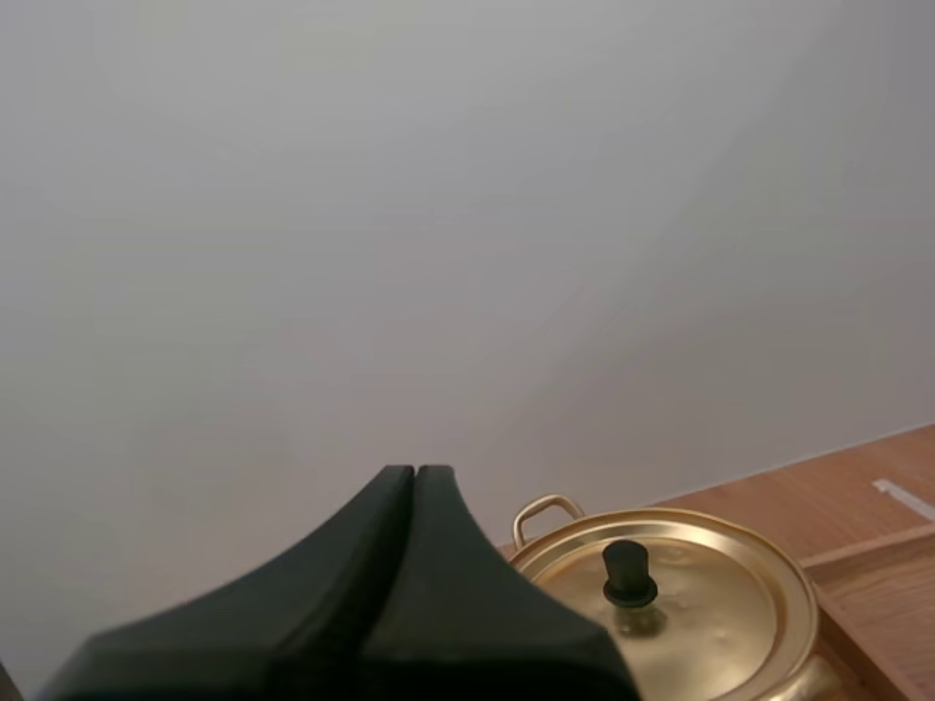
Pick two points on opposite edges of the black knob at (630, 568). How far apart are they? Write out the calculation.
Physical size ≈ 3.2 cm
Endpoints: (630, 541), (630, 606)
Size in the image = 606 - 541 = 65 px
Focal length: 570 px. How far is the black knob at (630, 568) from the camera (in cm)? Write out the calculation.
Distance from the camera = focal length * physical size / size in the image = 570 * 3.2 / 65 = 28.1 cm
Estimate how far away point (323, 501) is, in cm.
50.5
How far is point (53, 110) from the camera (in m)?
0.427
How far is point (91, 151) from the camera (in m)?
0.434
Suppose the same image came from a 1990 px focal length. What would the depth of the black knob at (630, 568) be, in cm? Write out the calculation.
Distance from the camera = focal length * physical size / size in the image = 1990 * 3.2 / 65 = 98.0 cm
